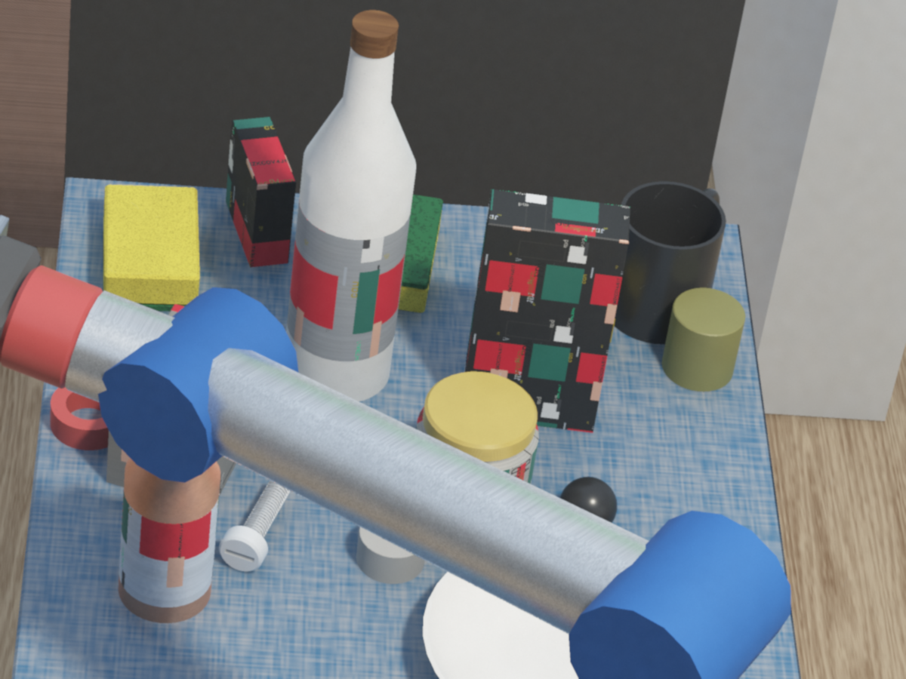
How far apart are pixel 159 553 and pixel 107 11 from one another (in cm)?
65.0

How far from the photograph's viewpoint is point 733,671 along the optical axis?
159.6cm

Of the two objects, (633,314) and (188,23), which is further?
(188,23)

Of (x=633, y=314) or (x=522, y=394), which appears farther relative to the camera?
(x=633, y=314)

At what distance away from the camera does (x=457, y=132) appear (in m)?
2.652

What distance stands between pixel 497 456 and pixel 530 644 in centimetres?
12.4

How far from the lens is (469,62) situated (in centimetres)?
260.5

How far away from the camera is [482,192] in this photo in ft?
8.840

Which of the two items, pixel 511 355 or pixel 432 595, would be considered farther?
pixel 511 355

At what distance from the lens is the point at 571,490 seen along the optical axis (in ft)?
7.154

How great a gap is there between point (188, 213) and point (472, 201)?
40.1 centimetres

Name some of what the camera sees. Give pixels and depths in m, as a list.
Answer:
- bolt [250, 536]: 2.123 m
- bottle [167, 544]: 2.050 m

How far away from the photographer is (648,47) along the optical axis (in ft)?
8.527

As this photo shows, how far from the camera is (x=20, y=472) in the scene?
3489mm

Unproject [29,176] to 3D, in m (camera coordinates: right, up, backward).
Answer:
(-0.482, 0.185, -3.695)

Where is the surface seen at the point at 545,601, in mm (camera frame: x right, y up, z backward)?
(47, -133, -1647)

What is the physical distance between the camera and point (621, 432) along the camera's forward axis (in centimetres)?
228.1

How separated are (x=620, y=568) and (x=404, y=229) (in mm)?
615
